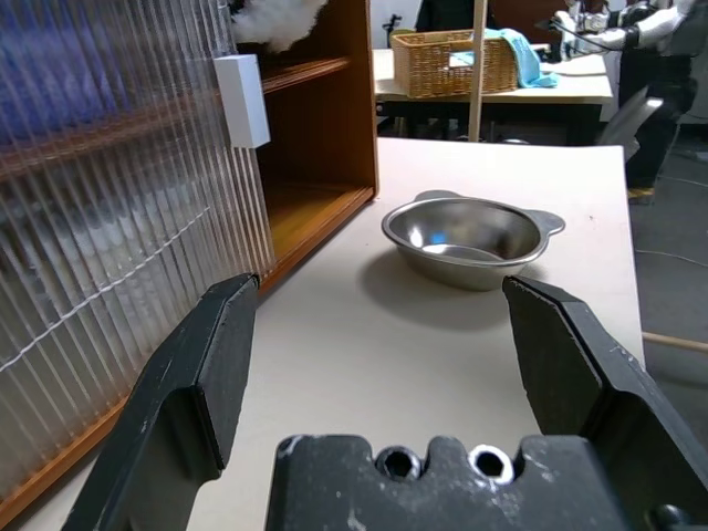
Prompt: Camera distance of pixel (174, 334)?
A. 0.134 m
B. 0.078 m
C. 0.045 m
D. 0.229 m
Response: B

Prompt: Roughly how far is pixel (623, 388) from pixel (505, 48) in the actual scene?
A. 0.755 m
B. 1.172 m
Response: B

Prompt: Please report the distance between the lens and pixel (591, 459).
A. 0.060 m
B. 0.030 m
Response: A

Prompt: I need to know if pixel (43, 276) is closer than 0.29 m to the camera.
A. No
B. Yes
Response: B

